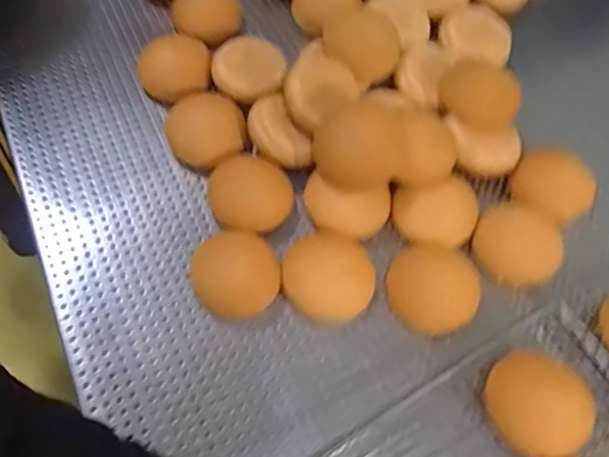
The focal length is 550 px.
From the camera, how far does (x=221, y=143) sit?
732 mm

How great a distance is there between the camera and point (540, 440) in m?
0.57

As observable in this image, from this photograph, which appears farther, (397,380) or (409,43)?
(409,43)

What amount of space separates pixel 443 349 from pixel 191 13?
56.7 cm

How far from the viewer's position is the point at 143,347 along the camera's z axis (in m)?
0.58

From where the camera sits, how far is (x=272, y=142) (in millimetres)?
635

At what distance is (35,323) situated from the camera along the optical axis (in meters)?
1.61

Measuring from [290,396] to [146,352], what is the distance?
6.33 inches

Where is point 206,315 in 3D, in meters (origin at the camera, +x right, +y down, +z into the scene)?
(-0.112, 0.098, 0.613)

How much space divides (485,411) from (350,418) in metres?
0.14

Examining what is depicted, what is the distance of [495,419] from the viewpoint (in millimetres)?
591

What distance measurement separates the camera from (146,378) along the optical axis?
1.868ft

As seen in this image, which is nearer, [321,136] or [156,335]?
[156,335]

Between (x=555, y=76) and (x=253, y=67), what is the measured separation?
30.77 inches

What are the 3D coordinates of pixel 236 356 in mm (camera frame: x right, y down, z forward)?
(-76, 140, 601)

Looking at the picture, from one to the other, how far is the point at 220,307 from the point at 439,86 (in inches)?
16.26

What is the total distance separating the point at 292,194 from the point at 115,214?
0.22 metres

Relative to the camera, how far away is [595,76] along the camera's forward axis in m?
1.19

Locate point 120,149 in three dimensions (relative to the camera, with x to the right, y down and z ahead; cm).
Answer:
(-24.2, -10.3, 70.5)

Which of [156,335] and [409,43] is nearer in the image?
[156,335]

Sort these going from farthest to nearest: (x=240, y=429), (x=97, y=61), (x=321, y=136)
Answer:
1. (x=97, y=61)
2. (x=321, y=136)
3. (x=240, y=429)

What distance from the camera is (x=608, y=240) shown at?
2.400 ft

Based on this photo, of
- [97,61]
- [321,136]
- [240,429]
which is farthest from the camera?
[97,61]
